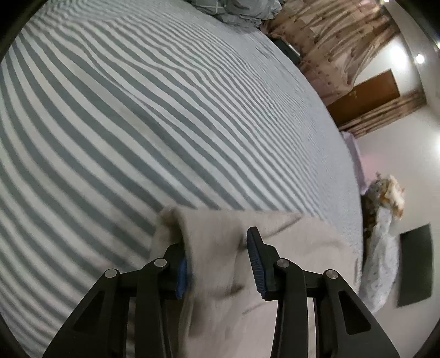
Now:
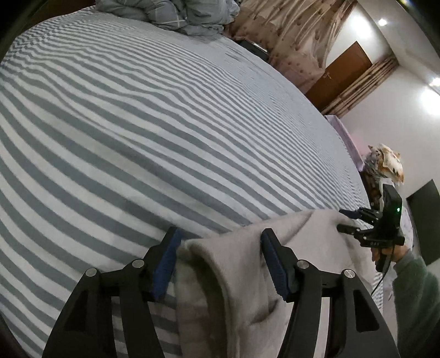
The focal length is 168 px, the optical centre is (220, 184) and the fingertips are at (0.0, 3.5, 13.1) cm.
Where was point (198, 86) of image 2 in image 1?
[219, 72]
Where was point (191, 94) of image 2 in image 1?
[210, 77]
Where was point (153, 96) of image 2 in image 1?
[175, 72]
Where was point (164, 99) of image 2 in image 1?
[184, 77]
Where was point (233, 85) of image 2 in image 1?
[253, 78]
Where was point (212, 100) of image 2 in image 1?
[229, 87]
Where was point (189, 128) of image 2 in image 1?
[200, 106]
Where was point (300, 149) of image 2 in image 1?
[304, 154]
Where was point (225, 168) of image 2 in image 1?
[224, 148]
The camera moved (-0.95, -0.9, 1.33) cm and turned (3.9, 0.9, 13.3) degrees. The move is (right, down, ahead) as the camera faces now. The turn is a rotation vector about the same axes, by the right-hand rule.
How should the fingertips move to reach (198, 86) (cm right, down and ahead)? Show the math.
Same point in image 1: (219, 72)
Lens distortion: too large to triangulate
Estimated depth ≈ 18.6 cm
Right of the camera ≈ -2.7 cm
Down from the camera ≈ -12.4 cm
From the fingertips = (right, down, depth) - fingertips = (-2.7, -12.4, 18.6) - (0.0, 3.5, 13.1) = (-2.7, -15.9, 5.5) cm
Would the fingertips close on that exact spot? no
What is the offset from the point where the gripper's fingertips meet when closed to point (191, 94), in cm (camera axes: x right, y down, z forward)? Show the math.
Same point in image 1: (210, 77)
Lens distortion: too large to triangulate
Estimated depth ≈ 16.8 cm
Right of the camera ≈ -3.3 cm
Down from the camera ≈ -10.2 cm
From the fingertips = (right, down, depth) - fingertips = (-3.3, -10.2, 16.8) - (0.0, 3.5, 13.1) = (-3.3, -13.7, 3.7) cm
Would the fingertips close on that exact spot? no
